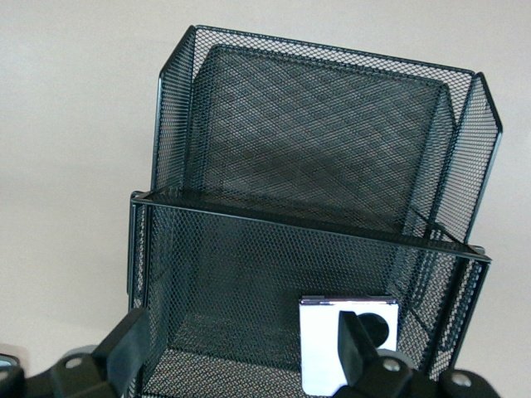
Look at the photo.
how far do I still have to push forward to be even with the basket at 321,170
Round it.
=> approximately 20cm
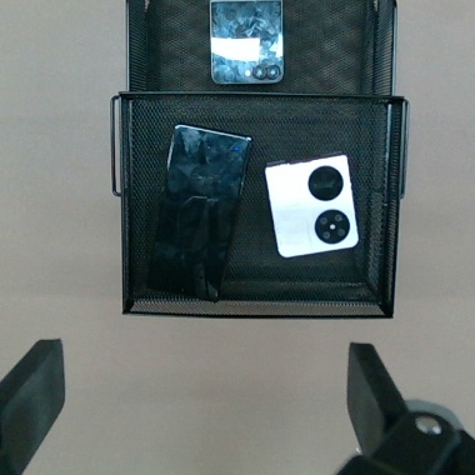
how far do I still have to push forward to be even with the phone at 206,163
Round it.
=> approximately 28cm
